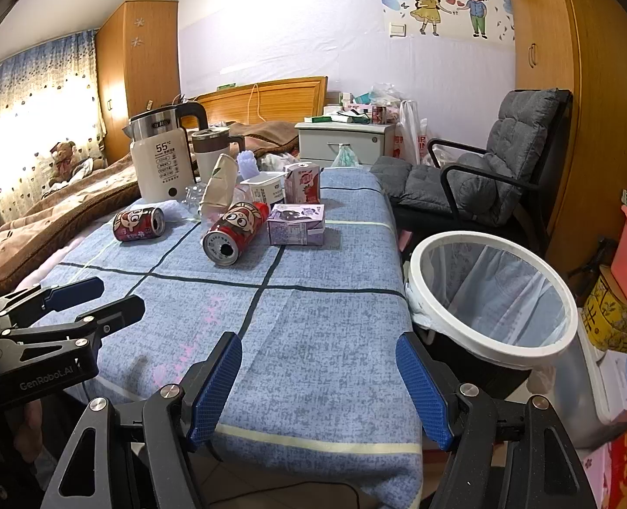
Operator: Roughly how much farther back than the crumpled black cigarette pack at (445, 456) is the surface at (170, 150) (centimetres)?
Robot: I can't see the crumpled black cigarette pack here.
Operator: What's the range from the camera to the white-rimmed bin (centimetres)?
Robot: The white-rimmed bin has a depth from the camera of 36.2 centimetres.
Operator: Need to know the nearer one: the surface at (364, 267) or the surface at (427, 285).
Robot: Looking at the surface at (364, 267) and the surface at (427, 285), what sits nearer the lens is the surface at (364, 267).
